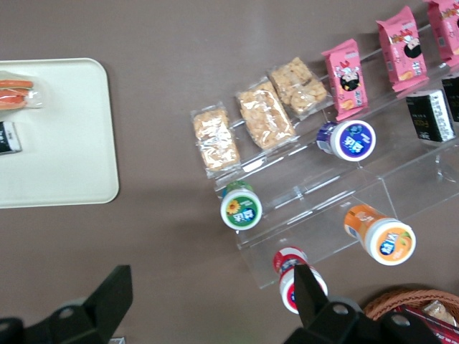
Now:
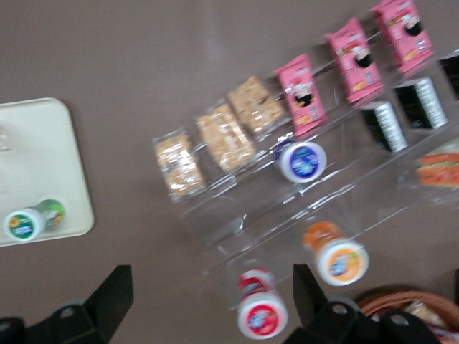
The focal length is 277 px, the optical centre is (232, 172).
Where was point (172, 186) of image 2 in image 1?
[208, 161]
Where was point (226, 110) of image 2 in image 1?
[269, 89]
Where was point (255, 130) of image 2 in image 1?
[297, 110]
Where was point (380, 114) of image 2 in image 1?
[433, 101]
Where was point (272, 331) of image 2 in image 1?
hidden
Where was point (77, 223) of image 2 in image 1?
[101, 191]
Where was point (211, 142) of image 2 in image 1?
[250, 119]
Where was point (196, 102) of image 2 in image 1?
[237, 78]
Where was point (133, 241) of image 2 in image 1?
[156, 214]
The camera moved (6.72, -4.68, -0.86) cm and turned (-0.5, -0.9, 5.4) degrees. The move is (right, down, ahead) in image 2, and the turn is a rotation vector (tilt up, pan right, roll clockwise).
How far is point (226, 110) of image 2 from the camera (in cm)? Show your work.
Match in image 1: (269, 89)
Lens distortion: small
With the camera's turn undone = (269, 89) rotated by (0.5, 0.9, -5.4) degrees = (265, 83)
Disparity in x = 265 − 226 = 39 px
Pixels from centre = 265 − 232 = 33 px
Depth = (focal length × move right − pixels from centre × move ahead) ÷ disparity = (277 × 6.72 − 33 × (-0.86)) ÷ 39 = (1861.44 − (-28.38)) ÷ 39 = 1889.82 ÷ 39 = 48.5 cm
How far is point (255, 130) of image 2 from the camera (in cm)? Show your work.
Match in image 1: (297, 110)
Lens distortion: small
With the camera's turn undone = (297, 110) rotated by (0.5, 0.9, -5.4) degrees = (295, 101)
Disparity in x = 295 − 255 = 40 px
Pixels from centre = 295 − 232 = 63 px
Depth = (focal length × move right − pixels from centre × move ahead) ÷ disparity = (277 × 6.72 − 63 × (-0.86)) ÷ 40 = (1861.44 − (-54.18)) ÷ 40 = 1915.62 ÷ 40 = 47.9 cm
